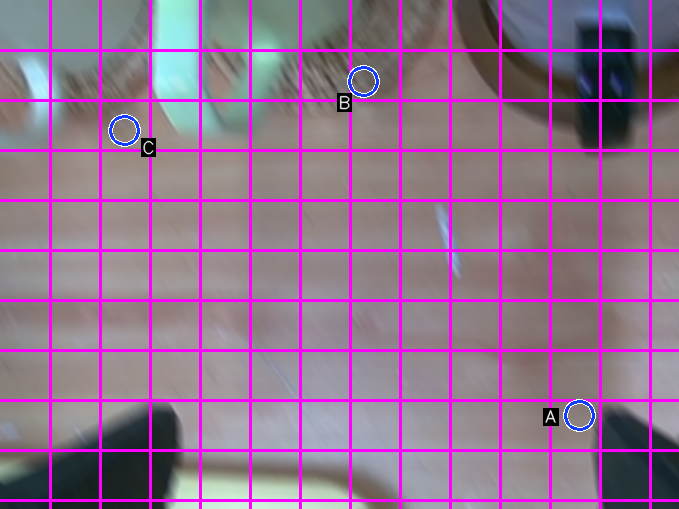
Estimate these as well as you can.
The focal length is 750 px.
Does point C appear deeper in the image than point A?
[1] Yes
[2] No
[1] Yes
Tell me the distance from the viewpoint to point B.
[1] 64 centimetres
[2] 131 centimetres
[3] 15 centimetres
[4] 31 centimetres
[4] 31 centimetres
